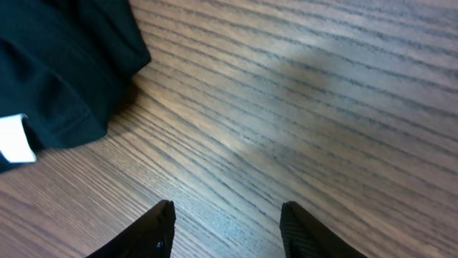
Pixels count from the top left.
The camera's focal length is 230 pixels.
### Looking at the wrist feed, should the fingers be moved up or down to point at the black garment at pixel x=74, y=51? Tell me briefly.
Up from the camera's view.

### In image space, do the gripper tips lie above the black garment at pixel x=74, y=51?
No.

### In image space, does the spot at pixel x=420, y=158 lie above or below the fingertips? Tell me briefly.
In the 2D image, the spot at pixel x=420, y=158 is above the fingertips.

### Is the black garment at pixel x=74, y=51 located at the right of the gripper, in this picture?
No

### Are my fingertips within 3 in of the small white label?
No

